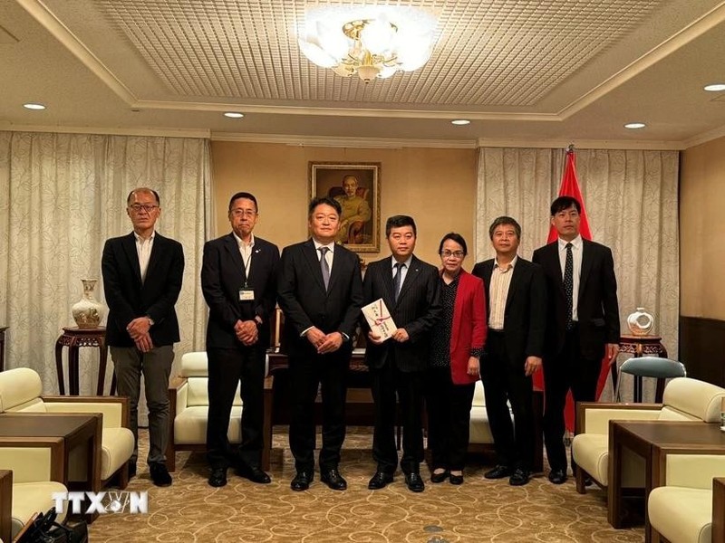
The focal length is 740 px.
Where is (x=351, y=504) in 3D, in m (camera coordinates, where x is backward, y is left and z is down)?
(-3.95, 0.06, 1.25)

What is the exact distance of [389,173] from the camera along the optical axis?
686 centimetres

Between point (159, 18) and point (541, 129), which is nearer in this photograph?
point (159, 18)

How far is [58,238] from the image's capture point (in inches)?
253

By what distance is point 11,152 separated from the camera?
6.36 metres

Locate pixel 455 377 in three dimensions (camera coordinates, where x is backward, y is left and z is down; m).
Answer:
(-4.22, -0.53, 0.61)

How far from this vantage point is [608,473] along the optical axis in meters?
3.71

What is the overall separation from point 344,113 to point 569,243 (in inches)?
82.5

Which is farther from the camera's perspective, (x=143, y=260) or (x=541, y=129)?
(x=541, y=129)

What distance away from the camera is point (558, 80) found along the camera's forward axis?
4824mm

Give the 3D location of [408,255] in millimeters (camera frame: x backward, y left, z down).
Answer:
(-4238, -263, -91)

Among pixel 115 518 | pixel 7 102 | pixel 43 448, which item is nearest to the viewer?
pixel 43 448

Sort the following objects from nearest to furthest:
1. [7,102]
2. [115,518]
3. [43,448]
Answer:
[43,448], [115,518], [7,102]

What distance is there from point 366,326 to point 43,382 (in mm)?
3568

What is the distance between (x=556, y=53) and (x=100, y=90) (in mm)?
3015

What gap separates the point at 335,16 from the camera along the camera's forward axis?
369cm

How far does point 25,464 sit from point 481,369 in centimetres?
258

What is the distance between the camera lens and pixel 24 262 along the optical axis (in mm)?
6387

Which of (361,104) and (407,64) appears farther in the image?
(361,104)

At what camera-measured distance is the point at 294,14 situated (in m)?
3.64

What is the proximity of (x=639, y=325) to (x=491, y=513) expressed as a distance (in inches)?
109

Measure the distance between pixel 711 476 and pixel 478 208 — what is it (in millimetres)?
3880

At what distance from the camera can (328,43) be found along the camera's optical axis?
3.65 m
